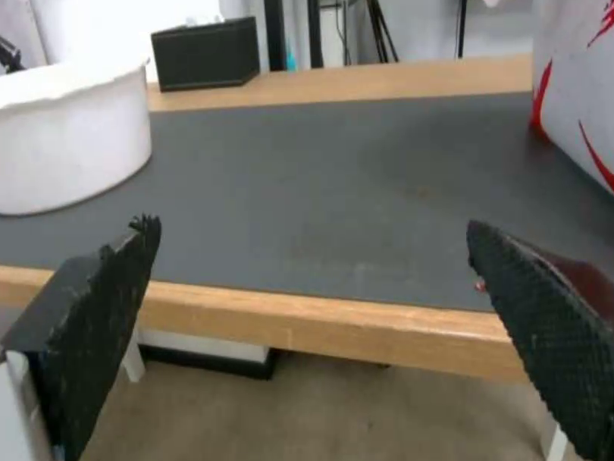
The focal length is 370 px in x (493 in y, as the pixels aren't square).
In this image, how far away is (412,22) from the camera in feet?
9.432

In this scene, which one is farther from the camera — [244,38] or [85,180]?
[244,38]

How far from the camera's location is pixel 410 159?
16.48 inches

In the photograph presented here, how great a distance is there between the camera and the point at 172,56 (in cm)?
77.5

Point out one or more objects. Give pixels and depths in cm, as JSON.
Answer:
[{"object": "bowl", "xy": [45, 134], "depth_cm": 34.4}, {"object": "bag", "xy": [595, 70], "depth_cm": 28.1}]

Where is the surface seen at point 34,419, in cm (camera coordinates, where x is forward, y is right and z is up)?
(7.0, -5.4, -2.8)

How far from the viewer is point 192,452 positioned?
1136mm

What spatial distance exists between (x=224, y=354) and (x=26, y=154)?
1.061 metres

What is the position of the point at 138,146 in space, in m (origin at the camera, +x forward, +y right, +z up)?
(0.441, -0.206, 0.077)

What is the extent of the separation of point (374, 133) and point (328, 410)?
0.877 m

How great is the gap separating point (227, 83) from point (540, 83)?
574mm

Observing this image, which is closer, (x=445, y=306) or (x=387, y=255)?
(x=445, y=306)

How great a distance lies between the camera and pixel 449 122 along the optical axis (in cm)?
49.3

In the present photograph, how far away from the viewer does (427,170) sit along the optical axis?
1.286 feet

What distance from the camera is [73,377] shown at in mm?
81

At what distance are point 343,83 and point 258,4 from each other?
21.53 inches

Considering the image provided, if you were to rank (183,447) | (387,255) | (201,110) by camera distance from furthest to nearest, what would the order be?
1. (183,447)
2. (201,110)
3. (387,255)

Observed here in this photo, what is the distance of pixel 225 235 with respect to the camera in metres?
0.331
